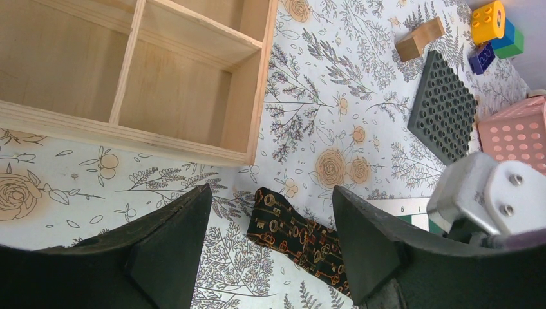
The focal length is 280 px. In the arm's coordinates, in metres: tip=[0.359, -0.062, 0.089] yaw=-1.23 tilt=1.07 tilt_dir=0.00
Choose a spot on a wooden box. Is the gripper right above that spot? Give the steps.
Wooden box: at (143, 71)
Spot straight below the gripper: (218, 190)
Offset right in the picture ≈ -0.058 m
Offset up in the picture ≈ 0.082 m
Picture right, in the arm's axes = (cos(yaw), sin(yaw)) = (cos(-1.23), sin(-1.23)) = (0.334, -0.942)
Picture up, in the arm's axes = (-sin(yaw), cos(yaw)) = (0.942, 0.334)
Move = offset right × picture right + offset up × picture up = -0.058 × (0.334, -0.942) + 0.082 × (0.942, 0.334) = (0.058, 0.082) m
Goal = tip + move = (0.359, -0.062) + (0.058, 0.082) = (0.417, 0.020) m
Length of the move = √(0.058² + 0.082²) = 0.100 m
Lined up (within 0.02 m)? 0.100 ≥ 0.02, so no
